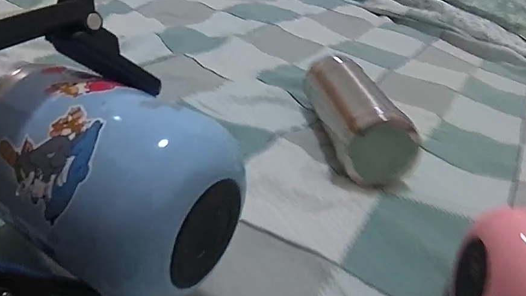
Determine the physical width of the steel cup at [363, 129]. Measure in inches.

Roughly 2.4 inches

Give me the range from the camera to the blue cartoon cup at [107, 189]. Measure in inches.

Roughly 5.4 inches

